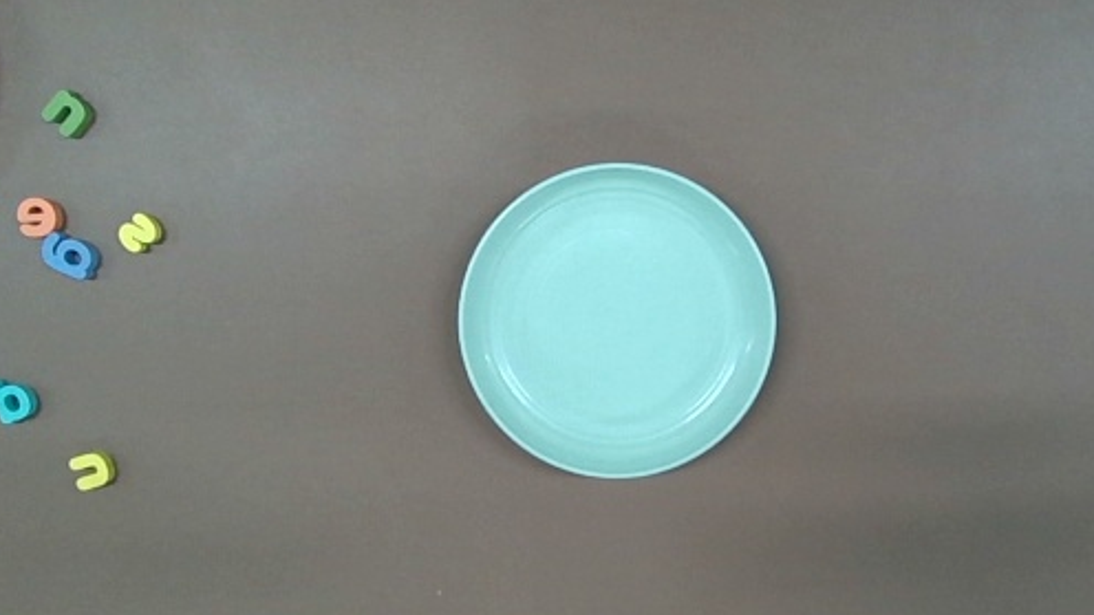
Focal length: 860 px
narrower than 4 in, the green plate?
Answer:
No
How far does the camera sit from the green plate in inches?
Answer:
Roughly 21.8 in
